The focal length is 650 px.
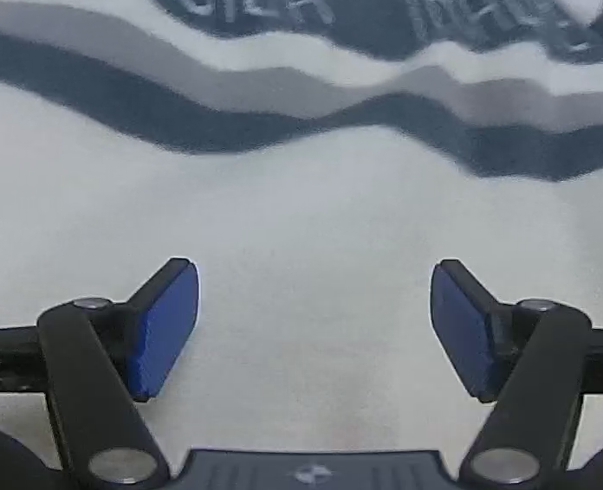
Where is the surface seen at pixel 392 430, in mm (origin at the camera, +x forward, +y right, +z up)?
(207, 29, -62)

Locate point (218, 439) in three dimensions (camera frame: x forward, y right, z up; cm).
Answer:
(17.8, -2.3, -5.6)

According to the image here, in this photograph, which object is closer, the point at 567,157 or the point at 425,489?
the point at 425,489

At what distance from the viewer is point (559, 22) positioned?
0.391 m

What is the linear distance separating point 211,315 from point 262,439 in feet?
0.134

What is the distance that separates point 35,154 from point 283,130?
0.349ft

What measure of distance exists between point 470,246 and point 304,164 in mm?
75

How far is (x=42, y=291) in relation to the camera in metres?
0.183

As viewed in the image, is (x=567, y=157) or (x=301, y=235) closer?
(x=301, y=235)

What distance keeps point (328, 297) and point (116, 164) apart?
89mm

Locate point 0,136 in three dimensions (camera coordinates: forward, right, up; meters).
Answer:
(0.210, -0.107, 0.035)

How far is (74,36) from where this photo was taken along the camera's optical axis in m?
0.249

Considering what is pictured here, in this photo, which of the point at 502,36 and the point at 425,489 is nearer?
the point at 425,489

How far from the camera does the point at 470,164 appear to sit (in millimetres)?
294

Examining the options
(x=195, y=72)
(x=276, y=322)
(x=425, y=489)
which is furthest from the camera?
(x=195, y=72)

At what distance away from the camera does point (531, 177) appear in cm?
30.3

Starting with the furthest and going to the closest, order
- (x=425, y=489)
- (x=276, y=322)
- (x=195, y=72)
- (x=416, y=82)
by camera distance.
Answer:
(x=416, y=82)
(x=195, y=72)
(x=276, y=322)
(x=425, y=489)

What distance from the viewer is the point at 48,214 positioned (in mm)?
202

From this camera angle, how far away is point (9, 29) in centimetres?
23.8

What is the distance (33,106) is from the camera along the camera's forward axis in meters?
0.223

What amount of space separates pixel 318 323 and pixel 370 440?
0.138 feet

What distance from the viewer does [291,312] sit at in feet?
0.686

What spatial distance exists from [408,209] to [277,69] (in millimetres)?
100
